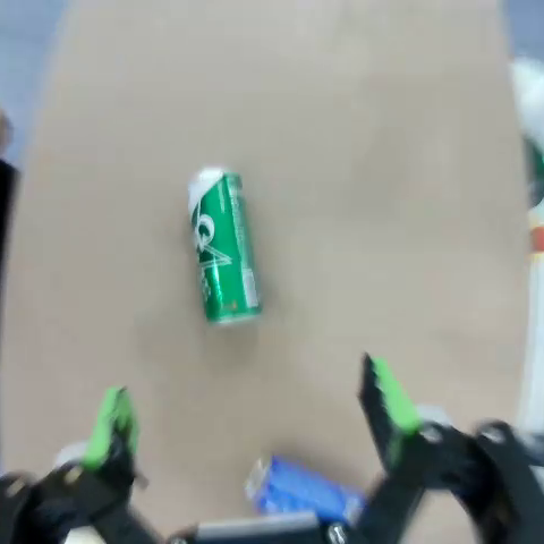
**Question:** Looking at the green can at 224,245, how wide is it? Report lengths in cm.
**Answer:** 5.0 cm

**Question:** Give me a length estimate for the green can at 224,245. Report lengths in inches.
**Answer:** 5.3 in

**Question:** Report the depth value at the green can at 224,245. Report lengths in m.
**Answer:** 0.346 m

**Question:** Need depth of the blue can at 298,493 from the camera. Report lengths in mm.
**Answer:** 335 mm

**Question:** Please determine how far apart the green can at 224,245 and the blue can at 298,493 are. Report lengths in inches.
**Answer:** 9.2 in

